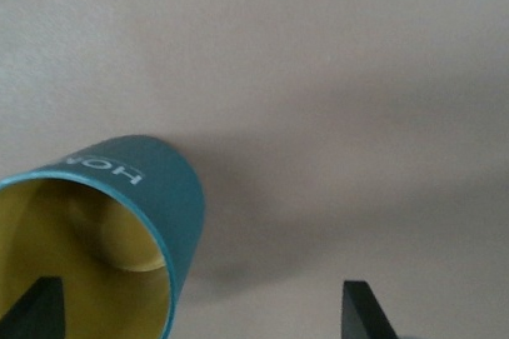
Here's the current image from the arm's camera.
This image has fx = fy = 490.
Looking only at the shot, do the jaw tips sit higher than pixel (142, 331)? yes
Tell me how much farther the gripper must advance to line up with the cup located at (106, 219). ~3.7 inches
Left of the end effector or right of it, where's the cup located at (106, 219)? left
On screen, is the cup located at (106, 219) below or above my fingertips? above
